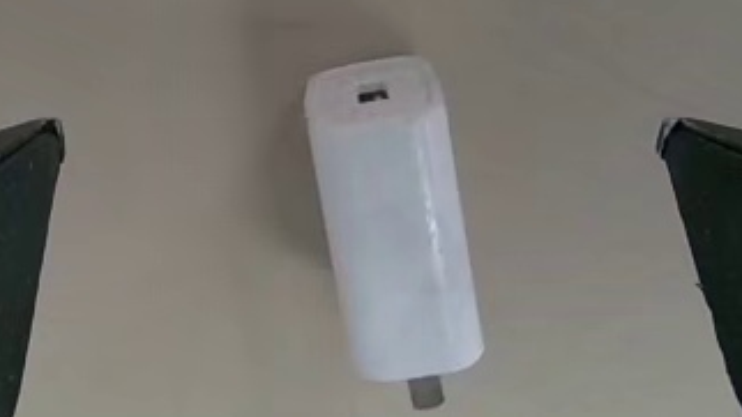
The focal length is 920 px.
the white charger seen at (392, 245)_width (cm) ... 2
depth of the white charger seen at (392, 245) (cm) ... 14
